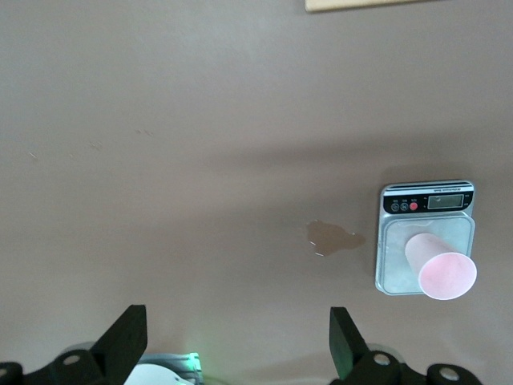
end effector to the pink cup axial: 259 mm
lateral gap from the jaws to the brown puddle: 134 mm to the right
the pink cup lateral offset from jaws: 270 mm to the right
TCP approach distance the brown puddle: 375 mm
